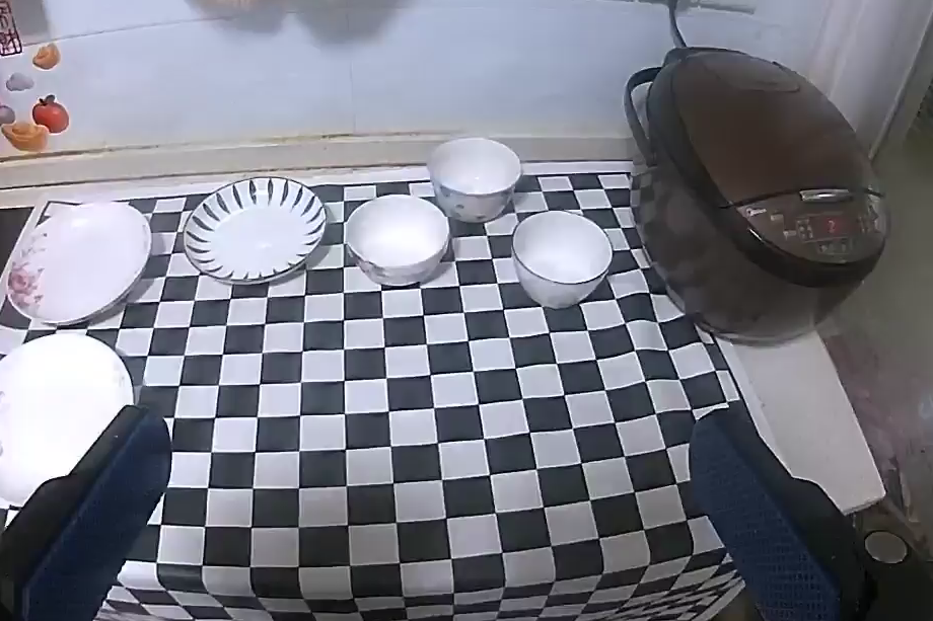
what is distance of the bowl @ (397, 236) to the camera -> 69.5 cm.
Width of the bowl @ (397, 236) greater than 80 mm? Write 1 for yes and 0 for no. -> 1
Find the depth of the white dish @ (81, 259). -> I'd estimate 71.1 cm.
